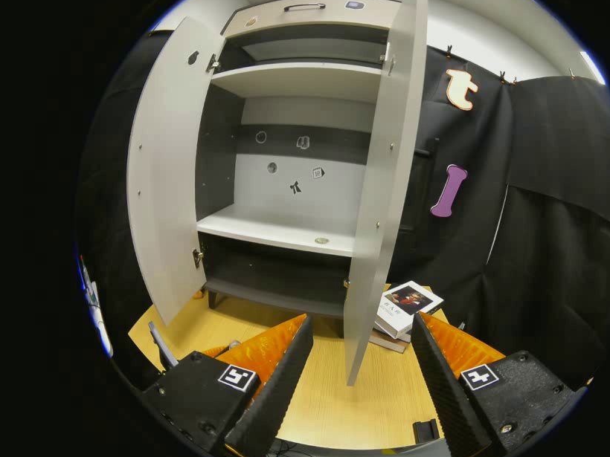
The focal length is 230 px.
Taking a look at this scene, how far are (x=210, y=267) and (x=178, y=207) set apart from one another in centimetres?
28.4

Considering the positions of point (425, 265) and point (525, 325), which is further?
point (425, 265)

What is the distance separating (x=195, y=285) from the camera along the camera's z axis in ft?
2.02

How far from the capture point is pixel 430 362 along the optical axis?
0.274ft

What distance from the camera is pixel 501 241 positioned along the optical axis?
0.81 m

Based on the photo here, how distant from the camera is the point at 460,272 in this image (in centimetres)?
97.4

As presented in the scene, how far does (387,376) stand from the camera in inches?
16.78

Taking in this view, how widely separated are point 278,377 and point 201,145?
2.206ft

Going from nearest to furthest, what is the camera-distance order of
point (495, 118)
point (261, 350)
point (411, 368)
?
point (261, 350), point (411, 368), point (495, 118)

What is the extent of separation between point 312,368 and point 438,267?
2.930ft

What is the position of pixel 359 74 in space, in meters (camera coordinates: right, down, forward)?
(0.085, -0.376, 0.351)

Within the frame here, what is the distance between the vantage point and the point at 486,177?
2.639 feet

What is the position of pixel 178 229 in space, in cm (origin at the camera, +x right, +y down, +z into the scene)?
(-36.1, -0.5, 54.2)

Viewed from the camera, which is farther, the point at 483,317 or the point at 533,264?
the point at 483,317

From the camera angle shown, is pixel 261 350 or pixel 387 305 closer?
pixel 261 350

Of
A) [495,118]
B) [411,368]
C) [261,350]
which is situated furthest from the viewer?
[495,118]

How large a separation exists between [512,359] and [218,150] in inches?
31.70

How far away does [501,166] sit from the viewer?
0.76 meters

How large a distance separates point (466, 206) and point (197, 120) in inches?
46.57

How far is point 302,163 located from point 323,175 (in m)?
0.08

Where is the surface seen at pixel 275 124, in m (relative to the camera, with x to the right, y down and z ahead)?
(-0.119, -0.389, 0.665)

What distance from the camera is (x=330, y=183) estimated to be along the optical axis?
69.1 centimetres

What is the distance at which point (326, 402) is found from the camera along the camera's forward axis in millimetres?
361
